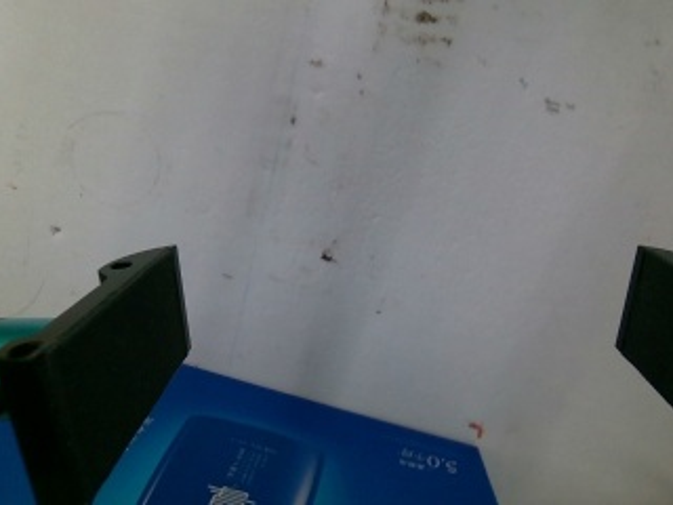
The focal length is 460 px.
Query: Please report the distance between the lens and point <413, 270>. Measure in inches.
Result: 10.0
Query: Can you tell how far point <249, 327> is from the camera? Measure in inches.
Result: 10.5
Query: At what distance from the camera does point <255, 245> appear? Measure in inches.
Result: 10.2
